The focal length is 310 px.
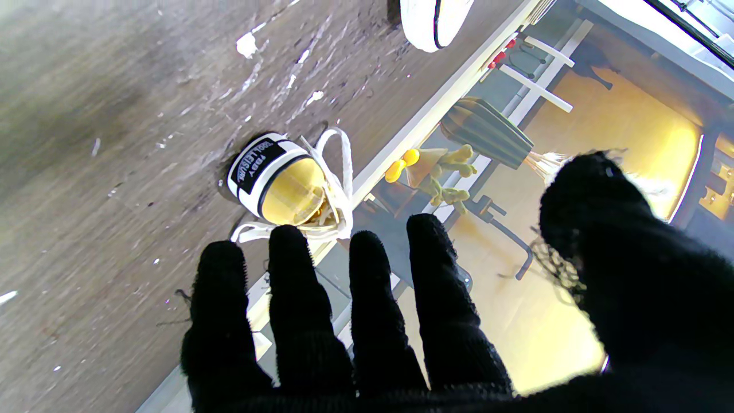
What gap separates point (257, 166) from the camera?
0.232 metres

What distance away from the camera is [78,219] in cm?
15.4

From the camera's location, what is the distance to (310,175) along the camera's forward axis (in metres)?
0.244

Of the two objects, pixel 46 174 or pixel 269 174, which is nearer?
pixel 46 174

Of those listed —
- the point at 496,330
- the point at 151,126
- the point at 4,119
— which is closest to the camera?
the point at 4,119

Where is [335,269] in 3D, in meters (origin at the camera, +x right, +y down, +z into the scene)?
(-0.048, 0.098, 0.531)

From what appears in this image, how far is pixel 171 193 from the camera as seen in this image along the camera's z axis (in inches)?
8.03

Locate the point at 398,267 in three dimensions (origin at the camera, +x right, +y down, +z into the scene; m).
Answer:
(0.060, 0.097, 0.545)

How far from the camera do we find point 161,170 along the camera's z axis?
180 millimetres

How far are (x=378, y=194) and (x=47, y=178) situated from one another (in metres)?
0.474

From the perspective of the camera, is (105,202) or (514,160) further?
(514,160)

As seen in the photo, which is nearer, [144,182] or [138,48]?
[138,48]

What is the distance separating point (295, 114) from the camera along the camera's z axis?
0.877 feet

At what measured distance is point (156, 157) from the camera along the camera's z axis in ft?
0.560

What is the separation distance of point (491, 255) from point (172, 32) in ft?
1.843

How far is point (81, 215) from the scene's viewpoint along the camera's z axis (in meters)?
0.153

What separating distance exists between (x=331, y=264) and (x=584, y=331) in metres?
0.466

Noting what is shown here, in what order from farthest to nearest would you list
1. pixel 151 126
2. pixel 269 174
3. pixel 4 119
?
pixel 269 174
pixel 151 126
pixel 4 119

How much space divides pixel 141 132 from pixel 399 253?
0.450 m

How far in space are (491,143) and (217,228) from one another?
1.753 feet

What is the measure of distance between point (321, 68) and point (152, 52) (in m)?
0.142

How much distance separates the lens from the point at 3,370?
175 millimetres

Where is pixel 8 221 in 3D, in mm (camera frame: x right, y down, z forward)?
(-144, 4, 124)
